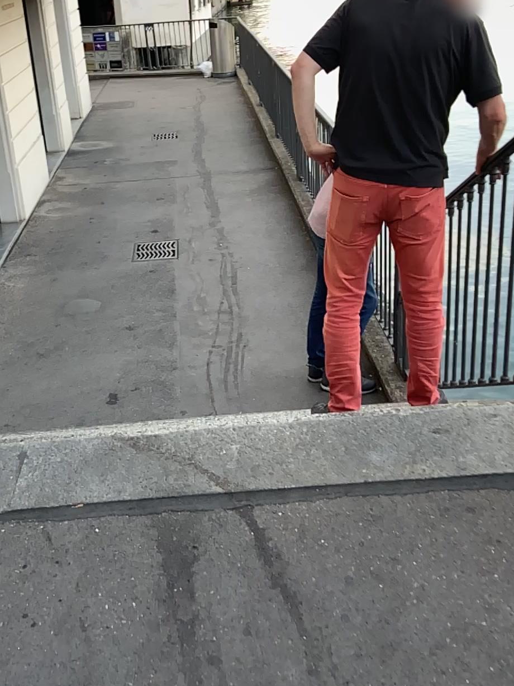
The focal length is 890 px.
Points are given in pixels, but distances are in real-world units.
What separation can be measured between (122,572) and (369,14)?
1985 mm

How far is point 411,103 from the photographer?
297 cm

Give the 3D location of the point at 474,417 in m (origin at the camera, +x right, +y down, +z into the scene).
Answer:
(0.60, 0.20, 2.51)

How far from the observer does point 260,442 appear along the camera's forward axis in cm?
244

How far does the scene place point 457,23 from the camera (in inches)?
115

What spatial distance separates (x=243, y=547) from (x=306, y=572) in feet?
0.55

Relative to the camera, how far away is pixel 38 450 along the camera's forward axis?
251 cm

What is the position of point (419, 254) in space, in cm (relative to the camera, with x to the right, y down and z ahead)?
(57, -32, 318)

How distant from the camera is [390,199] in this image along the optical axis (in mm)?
3103

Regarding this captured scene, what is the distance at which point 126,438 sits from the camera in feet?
8.47

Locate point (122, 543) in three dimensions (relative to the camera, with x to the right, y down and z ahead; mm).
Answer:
(-319, 471, 2117)

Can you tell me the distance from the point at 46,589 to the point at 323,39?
6.61ft

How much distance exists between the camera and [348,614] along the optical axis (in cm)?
188

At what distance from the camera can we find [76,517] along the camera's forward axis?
7.23ft

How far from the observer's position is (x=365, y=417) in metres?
2.50
